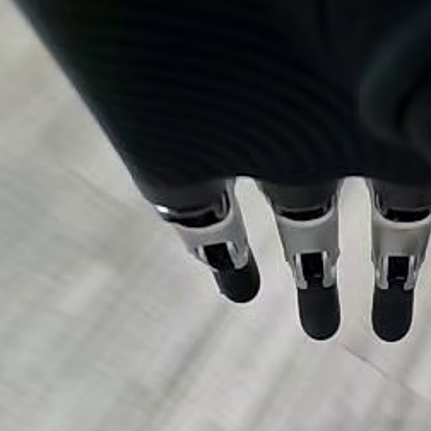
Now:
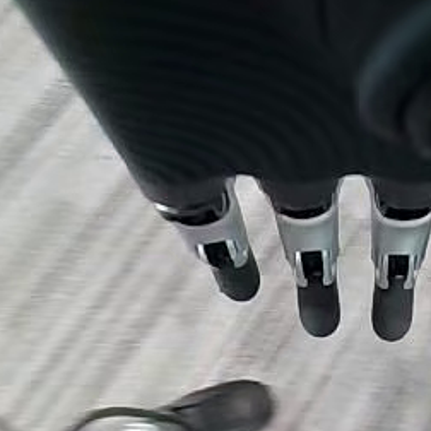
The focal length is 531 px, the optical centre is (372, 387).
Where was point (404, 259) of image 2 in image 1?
on the gripper
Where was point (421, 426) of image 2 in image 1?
out of view
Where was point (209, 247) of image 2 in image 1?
on the gripper
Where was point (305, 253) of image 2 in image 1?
on the gripper
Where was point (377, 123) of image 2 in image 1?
on the gripper
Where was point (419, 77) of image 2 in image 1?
on the gripper
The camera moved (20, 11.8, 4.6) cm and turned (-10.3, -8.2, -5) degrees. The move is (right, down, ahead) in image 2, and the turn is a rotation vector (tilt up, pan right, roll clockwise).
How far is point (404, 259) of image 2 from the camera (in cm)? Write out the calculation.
Match in image 1: it moves with the camera, so can't triangulate
Depth by eye ≈ 15.0 cm
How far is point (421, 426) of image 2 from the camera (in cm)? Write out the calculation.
Match in image 1: out of view, so can't triangulate
Depth by eye ≈ 63.2 cm
